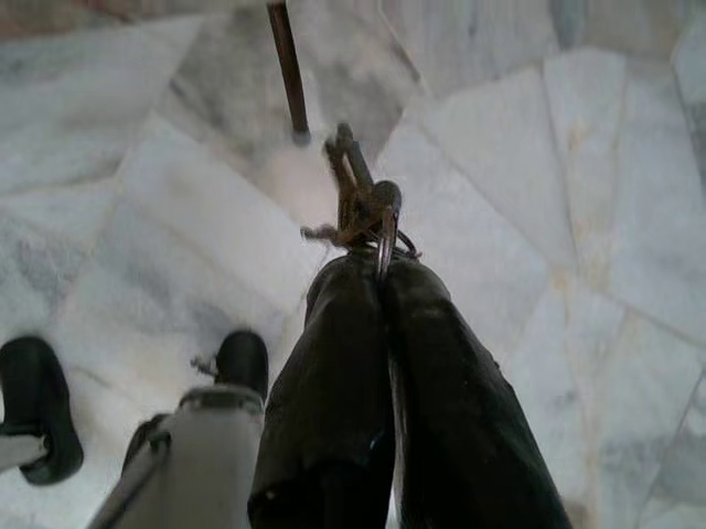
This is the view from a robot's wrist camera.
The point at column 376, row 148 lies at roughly 675 millimeters from the camera.
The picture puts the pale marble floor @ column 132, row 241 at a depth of 624 millimeters.
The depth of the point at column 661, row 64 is 790 millimeters.
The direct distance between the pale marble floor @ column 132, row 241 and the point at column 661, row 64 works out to 949 millimeters.
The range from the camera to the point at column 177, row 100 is 639 millimeters.
